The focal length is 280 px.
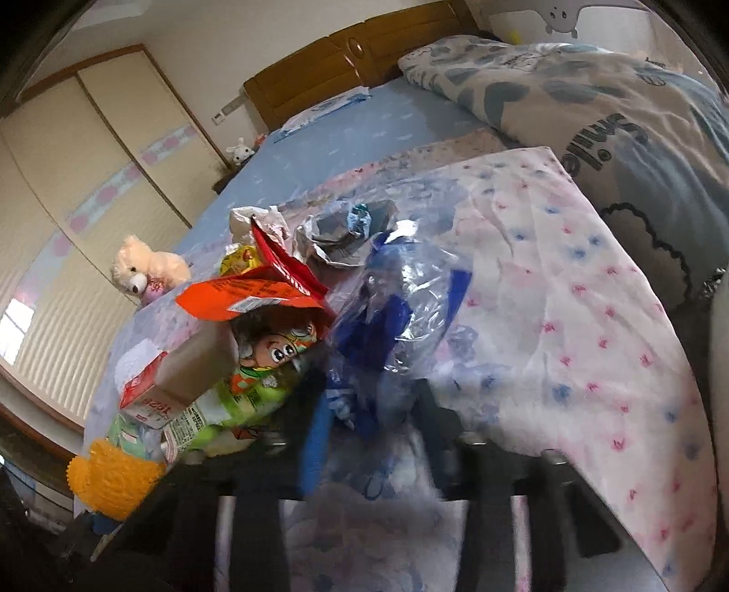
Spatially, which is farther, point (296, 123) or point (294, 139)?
point (296, 123)

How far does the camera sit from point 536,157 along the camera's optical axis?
21.3 centimetres

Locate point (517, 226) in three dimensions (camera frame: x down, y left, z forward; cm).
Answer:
(-4.8, -10.2, 16.7)

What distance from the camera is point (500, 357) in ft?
0.391

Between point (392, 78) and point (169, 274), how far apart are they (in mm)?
1958

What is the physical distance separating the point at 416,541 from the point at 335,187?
0.566 m

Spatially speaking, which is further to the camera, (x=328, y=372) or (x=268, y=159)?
(x=268, y=159)

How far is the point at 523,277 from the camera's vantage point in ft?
0.461

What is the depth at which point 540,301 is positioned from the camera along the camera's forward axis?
127mm

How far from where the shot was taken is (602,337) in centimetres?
9.7

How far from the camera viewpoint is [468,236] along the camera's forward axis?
18.0cm

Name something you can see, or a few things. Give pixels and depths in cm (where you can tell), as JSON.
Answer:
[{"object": "red packet", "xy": [255, 292], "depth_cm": 12.0}, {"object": "folded quilt", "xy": [593, 114]}]

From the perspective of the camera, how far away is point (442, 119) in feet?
2.079

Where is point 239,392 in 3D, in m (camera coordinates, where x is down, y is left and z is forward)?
(0.046, 0.061, 0.121)

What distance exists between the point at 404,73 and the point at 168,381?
74.75 inches

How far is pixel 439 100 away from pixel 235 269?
94.6 centimetres

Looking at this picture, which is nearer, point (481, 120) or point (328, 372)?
point (328, 372)

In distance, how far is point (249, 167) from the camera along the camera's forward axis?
4.458 feet
